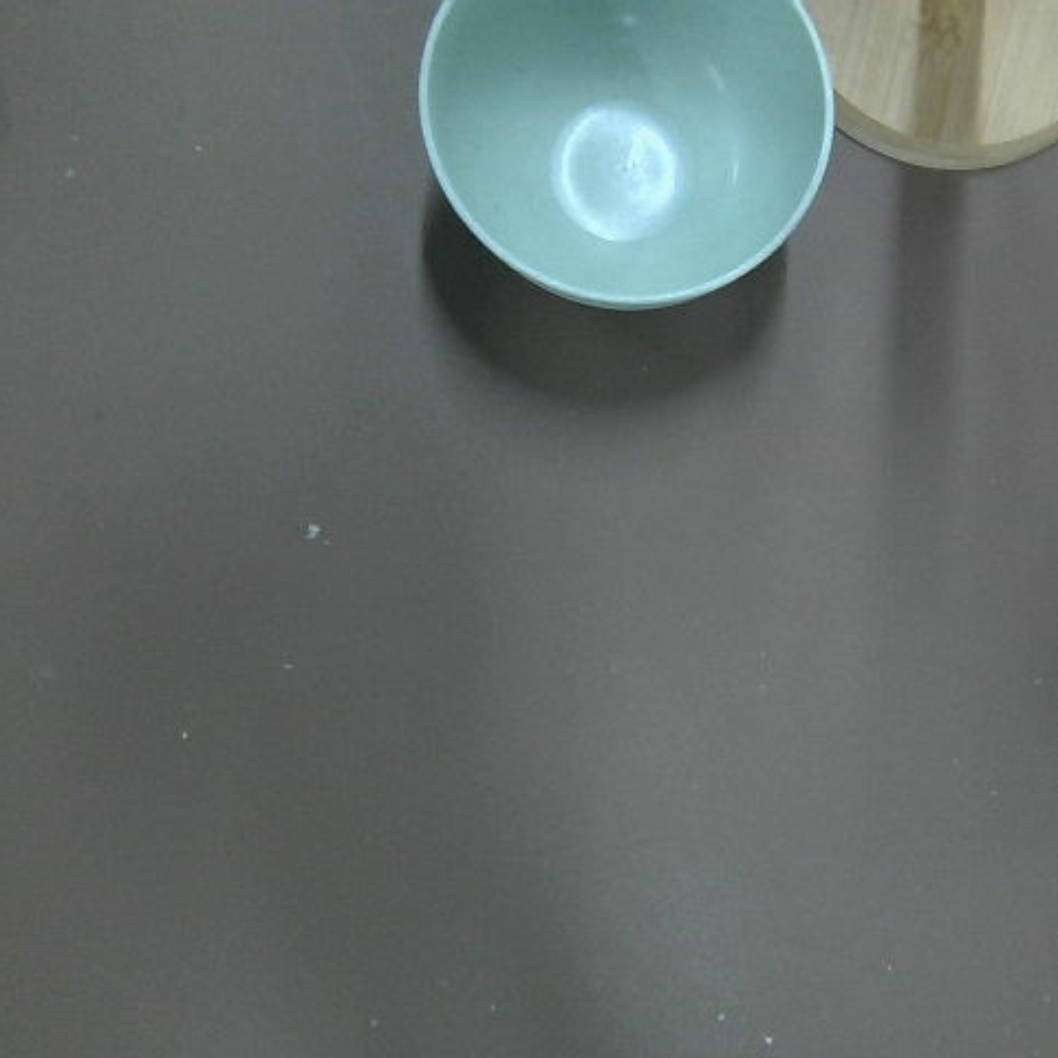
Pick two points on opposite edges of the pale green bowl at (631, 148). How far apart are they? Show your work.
Physical size ≈ 12.8 cm
Edges: (430, 154), (827, 154)
Size in pixels = 827 - 430 = 397 px
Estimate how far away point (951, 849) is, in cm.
38.0
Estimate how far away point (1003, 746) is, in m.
0.384
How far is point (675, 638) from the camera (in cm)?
37.6
